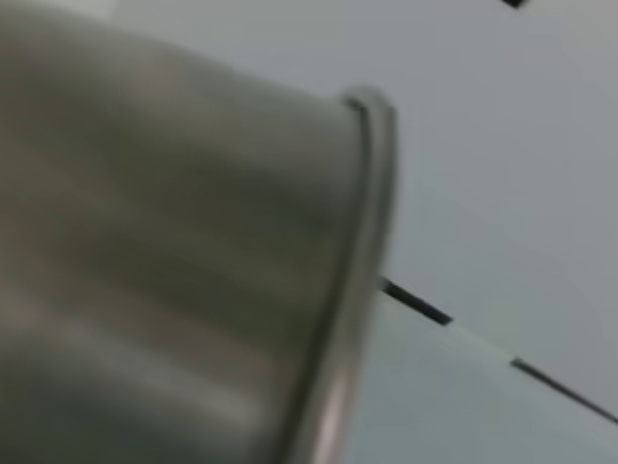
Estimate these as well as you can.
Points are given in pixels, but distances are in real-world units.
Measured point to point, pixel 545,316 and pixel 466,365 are 0.077m apart.
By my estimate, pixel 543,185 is 0.828m from the camera.
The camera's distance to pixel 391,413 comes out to 0.757m.
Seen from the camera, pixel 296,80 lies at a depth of 0.829m.
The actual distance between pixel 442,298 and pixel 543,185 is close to 0.111m.
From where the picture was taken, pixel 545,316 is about 0.869m away.
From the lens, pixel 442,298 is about 0.877m away.
